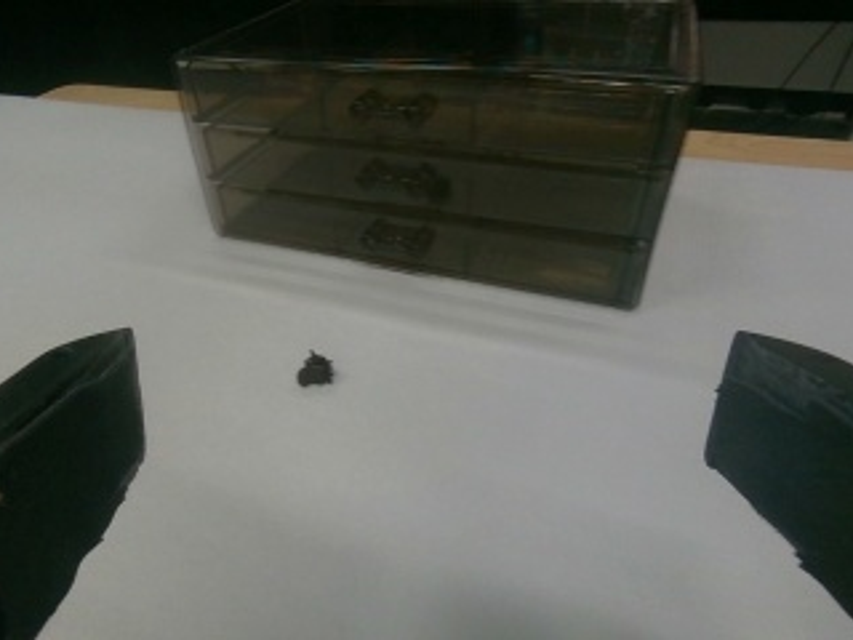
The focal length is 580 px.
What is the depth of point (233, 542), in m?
0.195
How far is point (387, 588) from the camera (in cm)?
18.0
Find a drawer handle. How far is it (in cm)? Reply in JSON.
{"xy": [382, 108], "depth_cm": 25.6}
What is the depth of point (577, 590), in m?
0.174
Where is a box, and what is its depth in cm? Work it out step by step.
Pixel: (433, 137)
Opposite edges: (195, 153), (678, 153)
Apparent span = 678 - 195 = 483 px
Actual span ≈ 23.1 cm
Distance from the camera = focal length · actual span / apparent span = 580 · 23.1 / 483 = 27.7 cm
